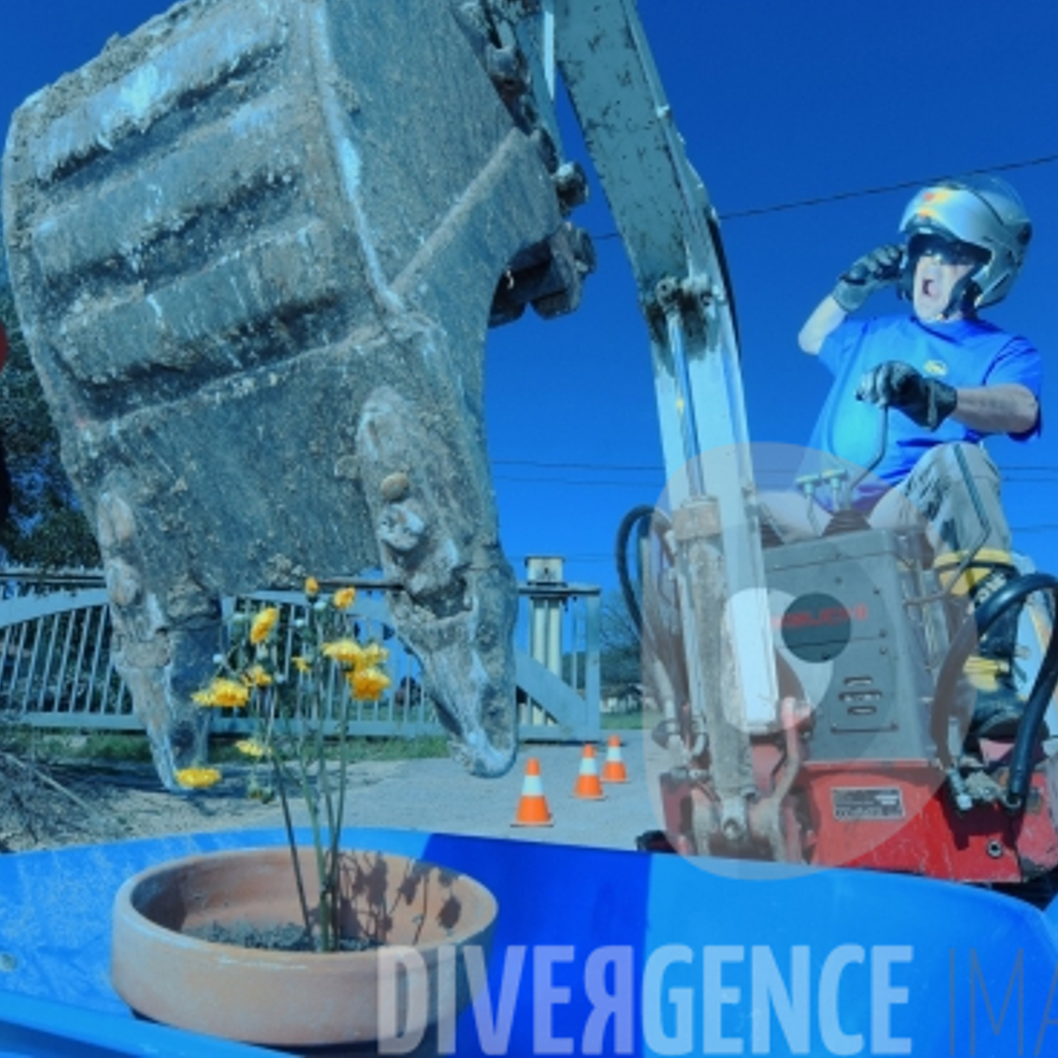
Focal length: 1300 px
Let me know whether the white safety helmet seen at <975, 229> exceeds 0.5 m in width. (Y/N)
N
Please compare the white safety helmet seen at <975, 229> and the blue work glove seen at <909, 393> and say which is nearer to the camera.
the blue work glove
